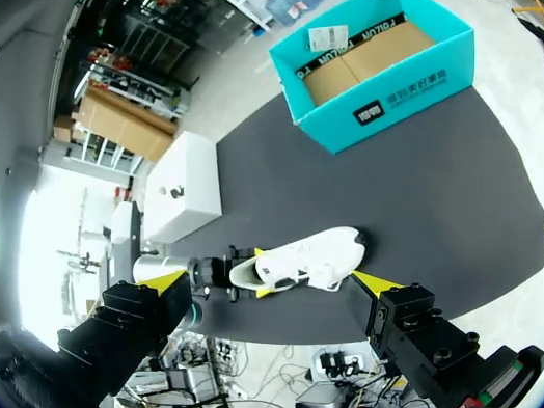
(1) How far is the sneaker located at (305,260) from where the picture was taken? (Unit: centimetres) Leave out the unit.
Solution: 39.4
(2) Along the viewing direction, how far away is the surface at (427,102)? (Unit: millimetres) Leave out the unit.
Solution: 328
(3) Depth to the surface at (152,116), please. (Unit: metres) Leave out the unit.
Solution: 2.958
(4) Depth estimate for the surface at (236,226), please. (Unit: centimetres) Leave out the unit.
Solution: 65.3
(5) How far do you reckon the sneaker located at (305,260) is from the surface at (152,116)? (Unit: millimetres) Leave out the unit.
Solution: 3572
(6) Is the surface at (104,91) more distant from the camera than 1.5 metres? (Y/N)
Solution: Y
